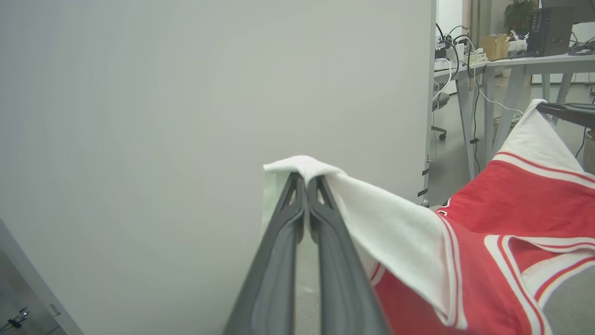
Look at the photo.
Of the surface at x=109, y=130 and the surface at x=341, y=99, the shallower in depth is the surface at x=109, y=130.
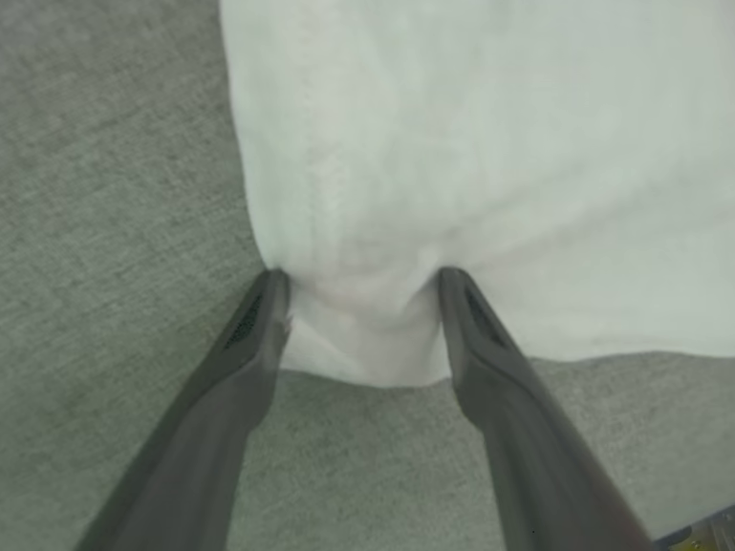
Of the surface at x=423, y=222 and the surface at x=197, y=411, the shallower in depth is the surface at x=197, y=411.
